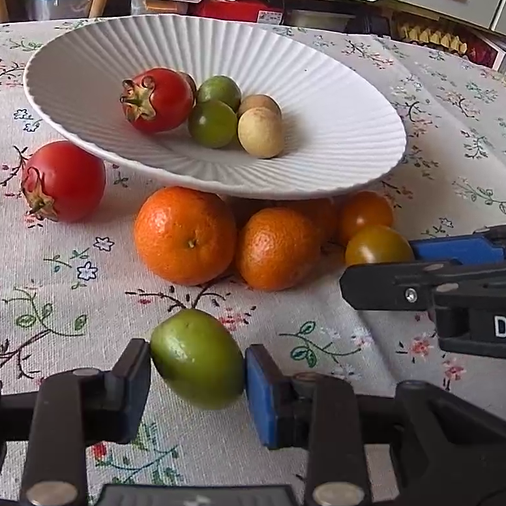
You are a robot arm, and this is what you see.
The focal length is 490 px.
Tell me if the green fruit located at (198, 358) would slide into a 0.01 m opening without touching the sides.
No
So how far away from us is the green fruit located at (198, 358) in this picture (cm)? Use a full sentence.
The green fruit located at (198, 358) is at a depth of 14.3 cm.
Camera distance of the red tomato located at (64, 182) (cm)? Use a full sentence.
The distance from the camera to the red tomato located at (64, 182) is 20.5 cm.
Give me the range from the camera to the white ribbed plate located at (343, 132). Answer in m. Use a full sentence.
The distance between the lens and the white ribbed plate located at (343, 132) is 0.267 m.
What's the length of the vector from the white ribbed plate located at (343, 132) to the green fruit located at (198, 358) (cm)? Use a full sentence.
The white ribbed plate located at (343, 132) and the green fruit located at (198, 358) are 18.0 cm apart.
